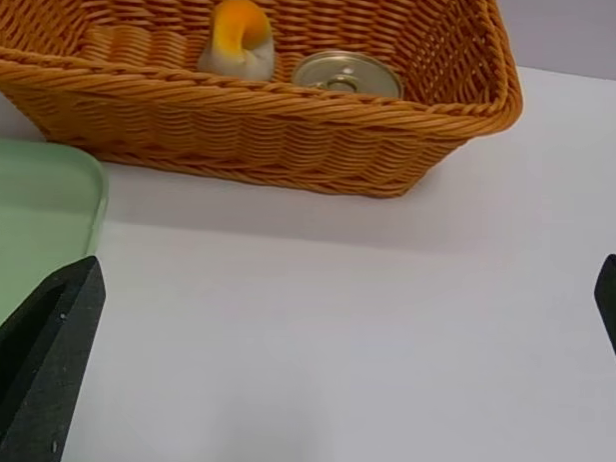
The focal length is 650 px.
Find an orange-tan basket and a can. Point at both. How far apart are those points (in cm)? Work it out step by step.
Orange-tan basket: pixel (71, 17), depth ≈ 43.0 cm
Can: pixel (346, 72), depth ≈ 39.3 cm
Gap across the image ≈ 18.7 cm
Depth gap = 43.0 - 39.3 = 3.7 cm
Distance = √(gap across the image² + depth gap²) = √(18.7² + 3.7²) = 19.1 cm
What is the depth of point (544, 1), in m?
0.48
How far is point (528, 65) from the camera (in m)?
0.52
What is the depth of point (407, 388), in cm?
32.5
